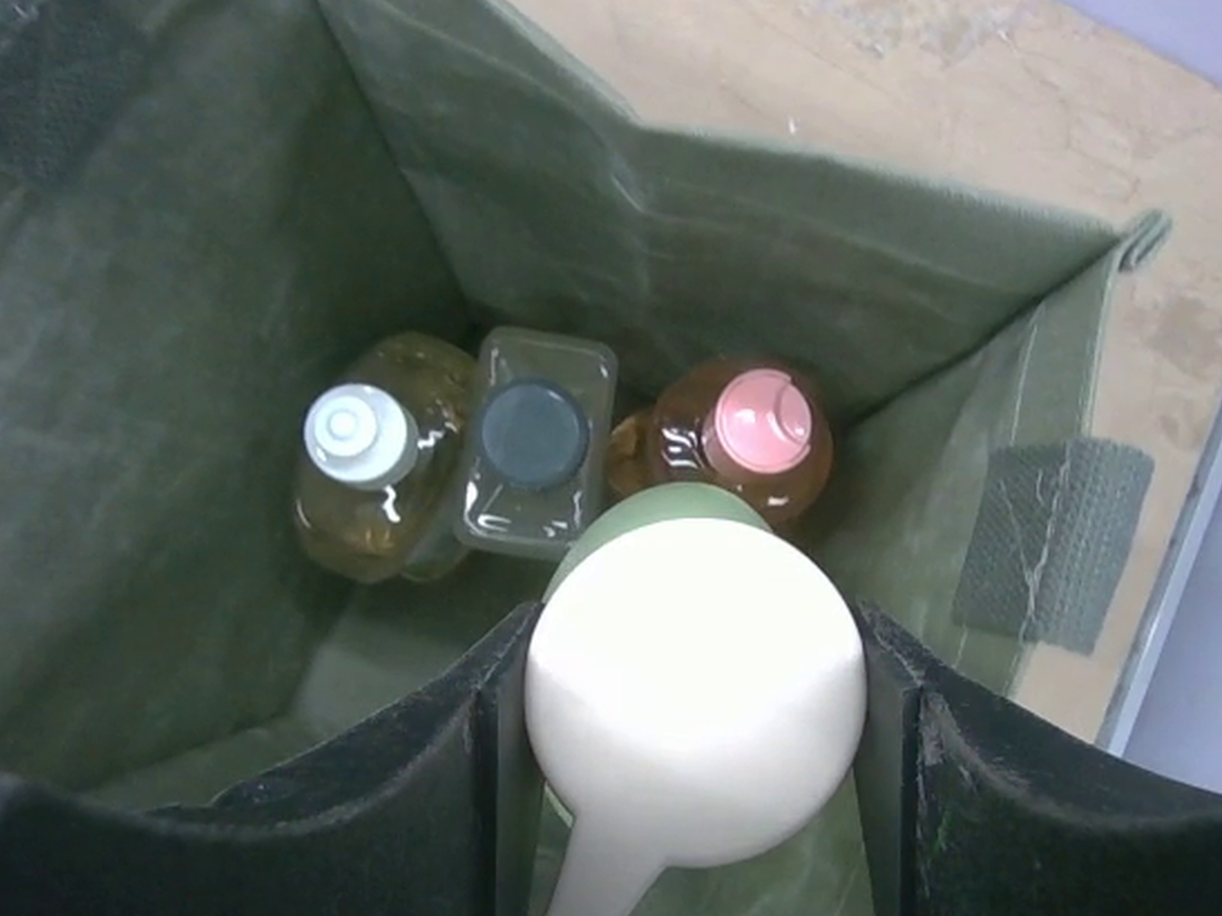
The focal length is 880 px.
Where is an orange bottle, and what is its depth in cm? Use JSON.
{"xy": [736, 434], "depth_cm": 25.6}
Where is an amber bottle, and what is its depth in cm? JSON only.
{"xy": [371, 479], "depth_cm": 26.6}
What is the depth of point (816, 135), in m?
0.480
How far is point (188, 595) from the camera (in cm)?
28.7
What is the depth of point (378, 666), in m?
0.429
